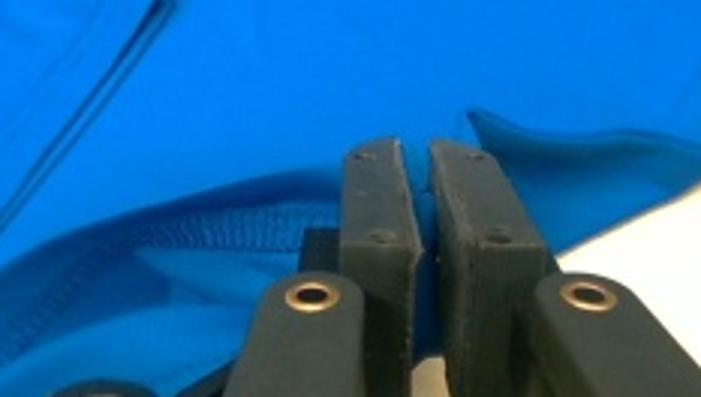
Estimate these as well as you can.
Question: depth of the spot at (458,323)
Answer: about 84 mm

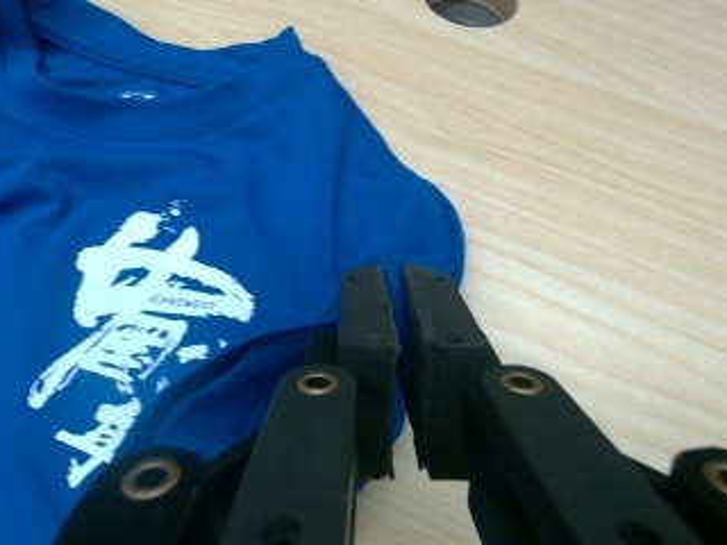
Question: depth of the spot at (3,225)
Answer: about 176 mm

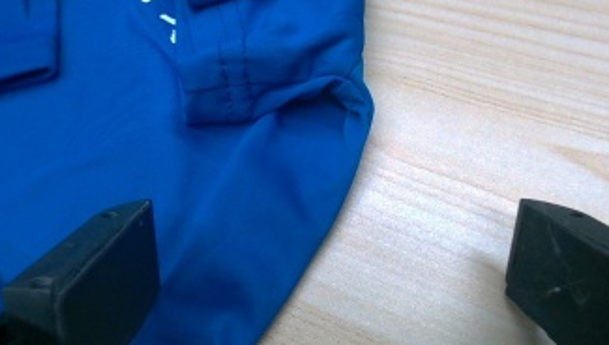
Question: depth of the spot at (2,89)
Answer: about 137 mm

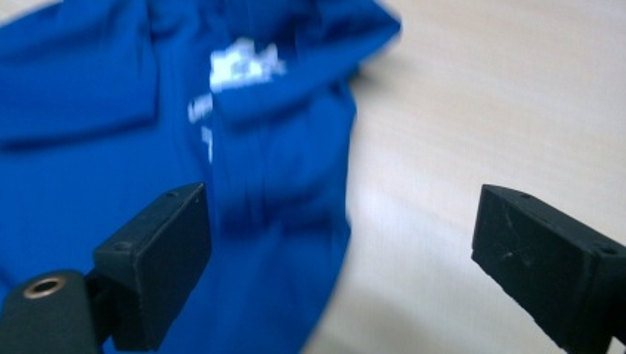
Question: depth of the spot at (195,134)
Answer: about 168 mm

